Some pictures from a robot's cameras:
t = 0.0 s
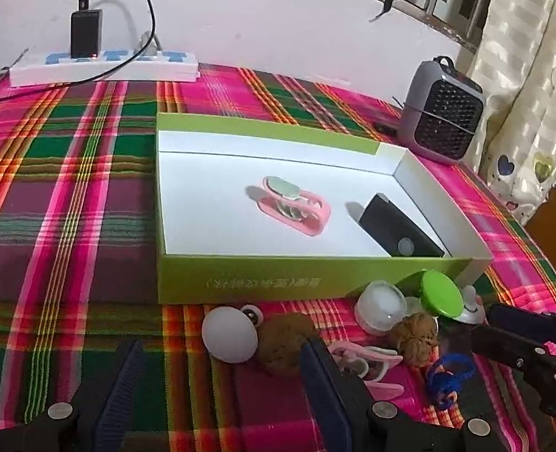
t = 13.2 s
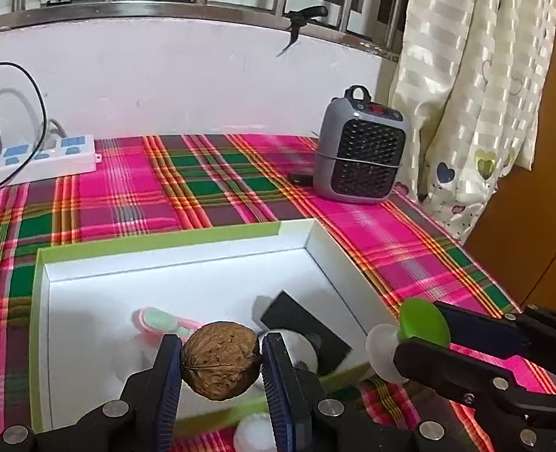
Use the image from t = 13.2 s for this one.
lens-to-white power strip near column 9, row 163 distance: 311 mm.
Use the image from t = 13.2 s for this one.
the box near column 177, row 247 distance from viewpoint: 261 mm.
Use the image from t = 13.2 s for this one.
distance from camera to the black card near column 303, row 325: 223 mm.
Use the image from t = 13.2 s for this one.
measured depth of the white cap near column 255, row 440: 154 mm.
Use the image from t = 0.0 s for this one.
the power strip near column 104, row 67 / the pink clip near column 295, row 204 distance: 322 mm.
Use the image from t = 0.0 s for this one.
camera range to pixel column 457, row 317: 188 mm.
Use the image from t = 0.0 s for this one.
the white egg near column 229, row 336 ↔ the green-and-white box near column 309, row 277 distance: 55 mm.
